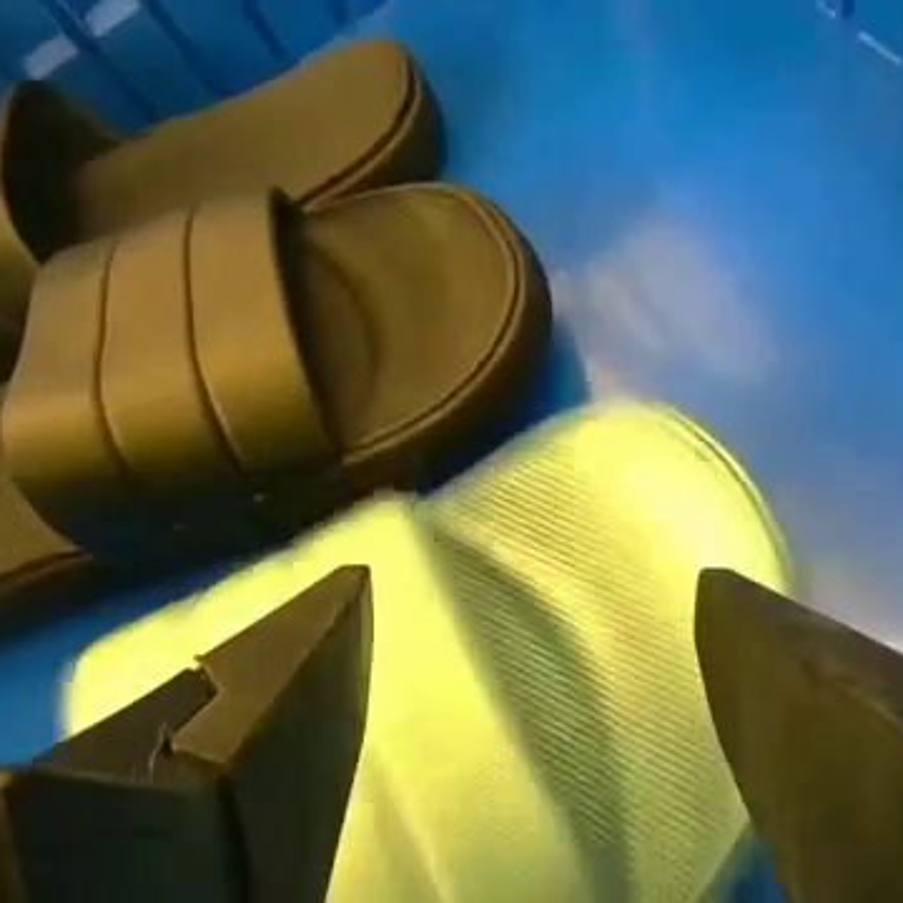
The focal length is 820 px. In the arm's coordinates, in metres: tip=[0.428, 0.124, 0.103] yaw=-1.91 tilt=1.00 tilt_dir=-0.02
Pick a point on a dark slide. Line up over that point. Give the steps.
Dark slide: pixel (284, 354)
Going straight down, the gripper lands at: (641, 704)
Error right in the image ≈ -0.071 m
Error up in the image ≈ 0.086 m
Image right, in the arm's axes = (cos(yaw), sin(yaw)) = (cos(-1.91), sin(-1.91)) = (-0.333, -0.943)
Image up, in the arm's axes = (-sin(yaw), cos(yaw)) = (0.943, -0.333)
Move = error right × image right + error up × image up = -0.071 × (-0.333, -0.943) + 0.086 × (0.943, -0.333) = (0.105, 0.038) m
Goal = tip + move = (0.428, 0.124) + (0.105, 0.038) = (0.533, 0.162) m
Distance to move = √(0.105² + 0.038²) = 0.112 m
Lined up before moving (within 0.02 m)? 0.112 ≥ 0.02, so no
